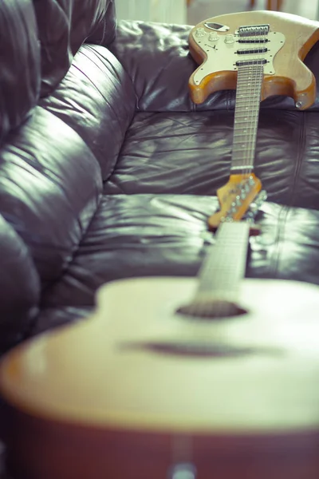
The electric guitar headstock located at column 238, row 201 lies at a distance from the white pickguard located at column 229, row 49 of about 73 cm.
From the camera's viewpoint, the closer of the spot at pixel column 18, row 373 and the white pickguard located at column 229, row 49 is the spot at pixel column 18, row 373.
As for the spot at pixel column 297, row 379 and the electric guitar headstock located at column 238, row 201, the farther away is the electric guitar headstock located at column 238, row 201.
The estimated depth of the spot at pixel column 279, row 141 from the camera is 240 cm.
